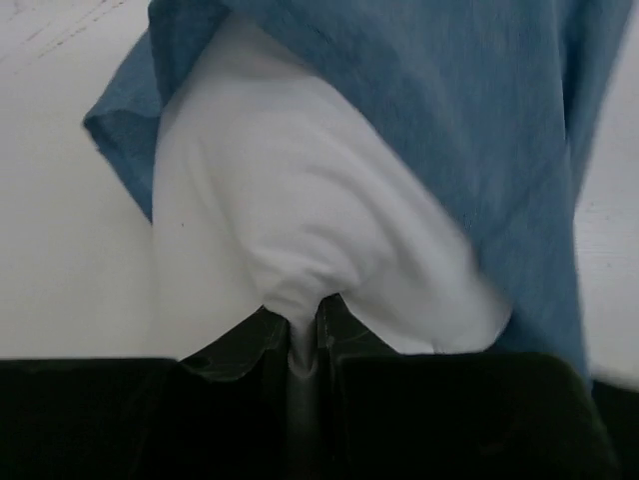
Operator: Please give distance of the point at 269,374 from the point at 327,298. I need it in centimetres. Answer in a sentence.
Robot: The segment joining the point at 269,374 and the point at 327,298 has a length of 5.3 cm.
Operator: Check which of the point at 269,374 and the point at 26,281 is farther from the camera. Answer in a sentence.
Robot: From the camera's viewpoint, the farther of the point at 269,374 and the point at 26,281 is the point at 26,281.
Operator: Give me the range from the camera to the point at 70,76. I need it in centimetres. Answer in a sentence.
Robot: The distance from the camera to the point at 70,76 is 47.3 cm.
Operator: i need the depth for the point at 327,298
I need it in centimetres. Answer in a sentence.
Robot: The range from the camera to the point at 327,298 is 12.1 cm.
